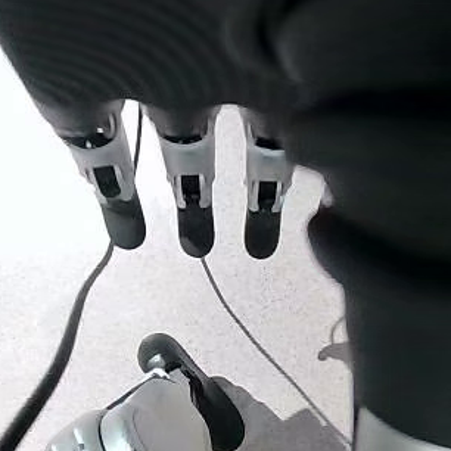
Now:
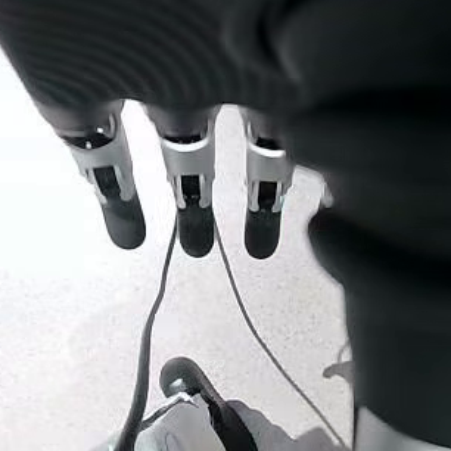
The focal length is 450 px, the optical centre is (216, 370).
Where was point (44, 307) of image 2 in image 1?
[12, 290]
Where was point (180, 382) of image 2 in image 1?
[158, 358]
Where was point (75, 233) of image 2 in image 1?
[38, 210]
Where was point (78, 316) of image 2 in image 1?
[48, 297]
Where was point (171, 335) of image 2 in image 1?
[146, 311]
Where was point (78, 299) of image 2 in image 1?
[47, 280]
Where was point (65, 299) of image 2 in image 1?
[33, 281]
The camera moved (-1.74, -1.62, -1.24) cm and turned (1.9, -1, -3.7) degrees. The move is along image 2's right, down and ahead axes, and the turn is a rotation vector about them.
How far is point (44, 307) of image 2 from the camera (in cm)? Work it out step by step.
Match in image 1: (12, 290)
Lens distortion: small
Without the rotation = (12, 290) rotated by (-1.9, 1, 3.7) degrees = (28, 293)
Disparity in x = 28 − 44 = -16 px
Pixels from centre = 28 − 216 = -188 px
Depth = (focal length × move right − pixels from centre × move ahead) / disparity = (450 × (-1.74) − (-188) × (-1.24)) / (-16) = (-783 − 233.12) / (-16) = -1016.12 / (-16) = 63.5 cm
